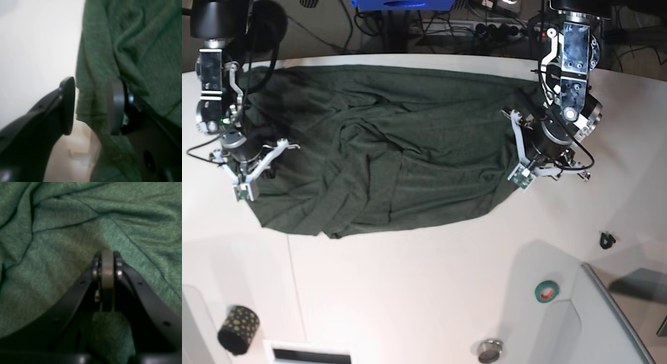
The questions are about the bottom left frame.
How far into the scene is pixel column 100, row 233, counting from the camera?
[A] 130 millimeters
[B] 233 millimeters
A
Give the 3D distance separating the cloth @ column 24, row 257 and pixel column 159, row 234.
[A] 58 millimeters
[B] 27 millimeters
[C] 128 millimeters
C
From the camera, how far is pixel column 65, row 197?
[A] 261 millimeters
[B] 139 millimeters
B
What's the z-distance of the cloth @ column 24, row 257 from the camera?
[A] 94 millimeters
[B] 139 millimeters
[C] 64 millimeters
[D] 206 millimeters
B
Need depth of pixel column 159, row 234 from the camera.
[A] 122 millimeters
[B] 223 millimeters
A
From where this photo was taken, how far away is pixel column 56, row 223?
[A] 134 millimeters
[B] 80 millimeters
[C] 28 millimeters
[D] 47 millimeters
A
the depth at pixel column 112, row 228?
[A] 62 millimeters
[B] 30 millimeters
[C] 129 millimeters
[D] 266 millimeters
C
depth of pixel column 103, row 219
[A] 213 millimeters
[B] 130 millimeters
B
